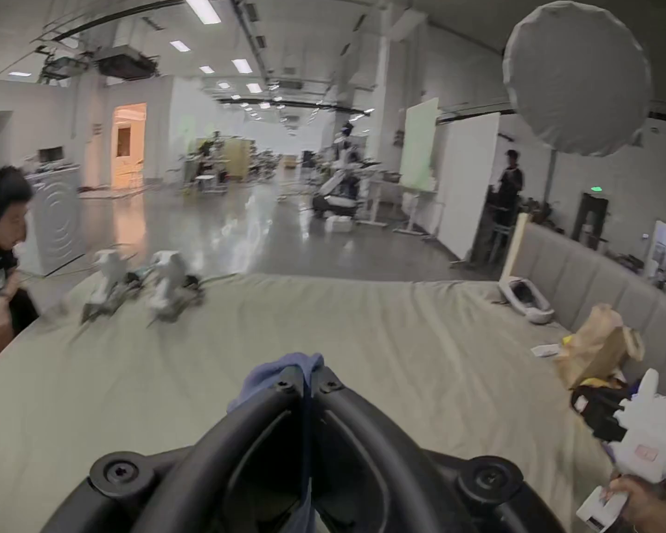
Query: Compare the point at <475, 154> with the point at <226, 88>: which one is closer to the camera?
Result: the point at <475, 154>
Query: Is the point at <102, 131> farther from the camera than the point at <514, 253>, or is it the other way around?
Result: the point at <102, 131>
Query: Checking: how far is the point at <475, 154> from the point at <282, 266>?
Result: 256 centimeters
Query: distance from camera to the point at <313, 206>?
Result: 405 centimeters
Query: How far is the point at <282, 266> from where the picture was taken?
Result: 239 centimeters
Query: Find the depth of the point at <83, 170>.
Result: 406 centimeters
